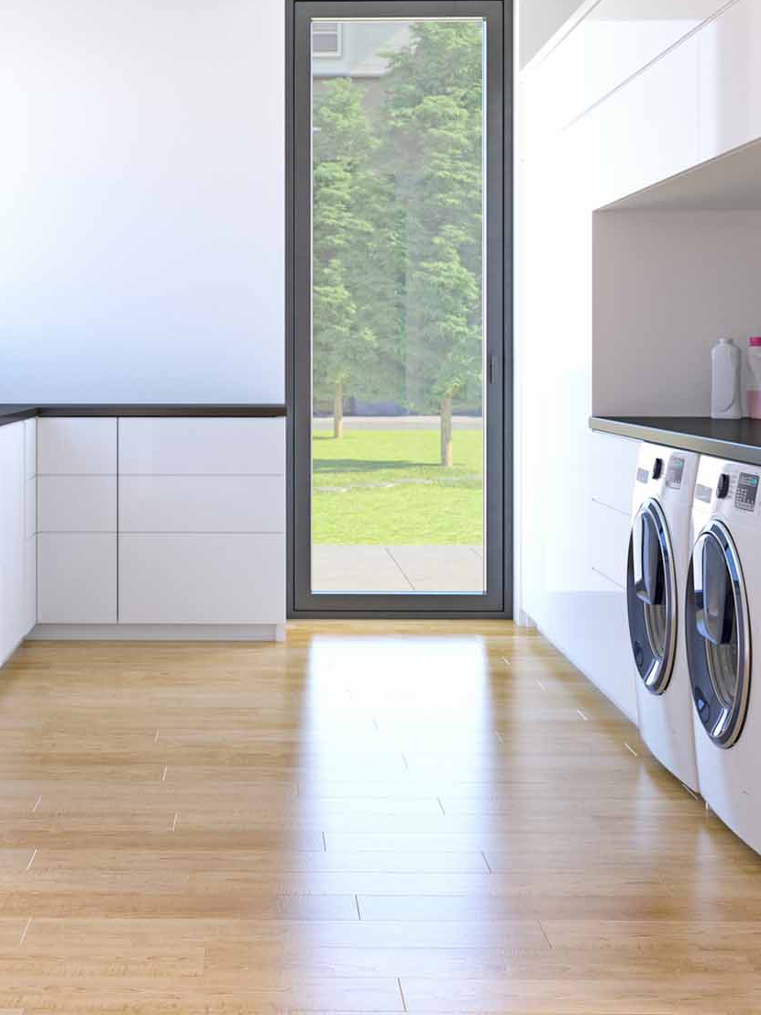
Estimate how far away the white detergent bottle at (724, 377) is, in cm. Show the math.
Edges: (725, 337), (725, 418)
Actual span ≈ 23.5 cm
Apparent span = 418 - 337 = 81 px
Focal length ≈ 1270 px
Distance from the camera = focal length * actual span / apparent span = 1270 * 23.5 / 81 = 368.5 cm
